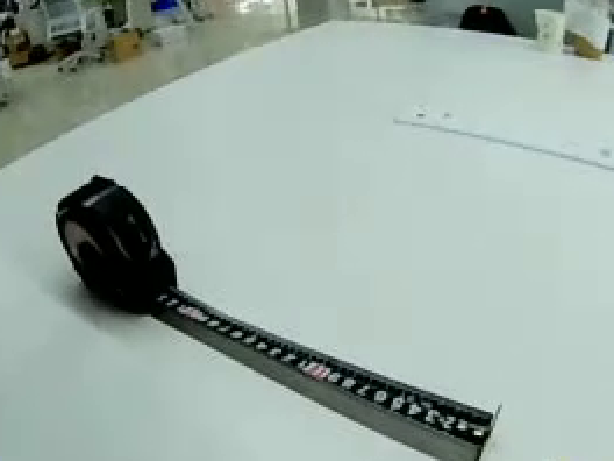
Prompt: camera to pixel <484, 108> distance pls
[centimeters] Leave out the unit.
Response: 59.3

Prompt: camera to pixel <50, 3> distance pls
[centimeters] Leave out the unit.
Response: 397.9

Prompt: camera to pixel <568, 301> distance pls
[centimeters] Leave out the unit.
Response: 30.0

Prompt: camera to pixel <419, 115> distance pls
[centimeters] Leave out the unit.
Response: 58.2

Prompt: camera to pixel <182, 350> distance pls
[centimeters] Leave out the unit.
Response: 29.6

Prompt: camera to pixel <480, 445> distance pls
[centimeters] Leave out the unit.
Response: 20.9

